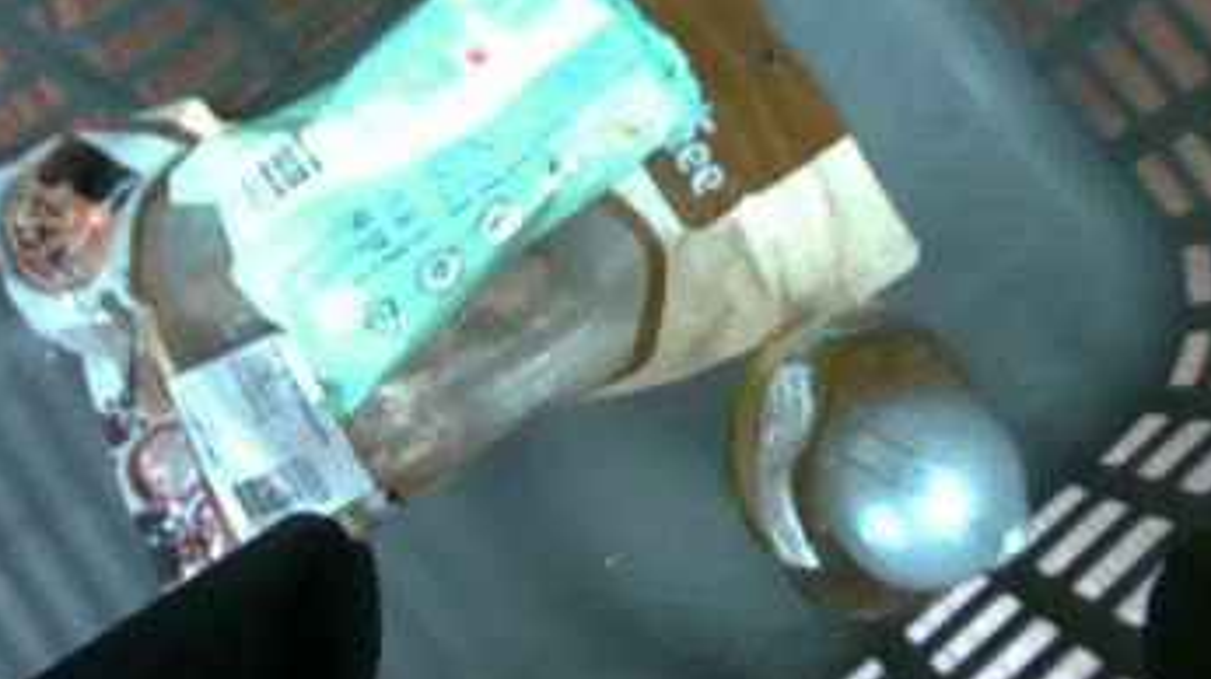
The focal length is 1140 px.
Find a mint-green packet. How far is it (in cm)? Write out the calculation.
Pixel: (523, 89)
Opposite edges: (360, 60), (520, 250)
Apparent size = sqrt((520 - 360)^2 + (250 - 60)^2) = 248 px
Real size: about 6.4 cm
Distance = focal length * real size / apparent size = 1140 * 6.4 / 248 = 29.4 cm
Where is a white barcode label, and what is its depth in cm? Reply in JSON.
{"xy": [274, 453], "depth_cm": 28.9}
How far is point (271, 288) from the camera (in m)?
0.280
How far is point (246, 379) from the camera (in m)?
0.286
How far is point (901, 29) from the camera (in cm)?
35.8
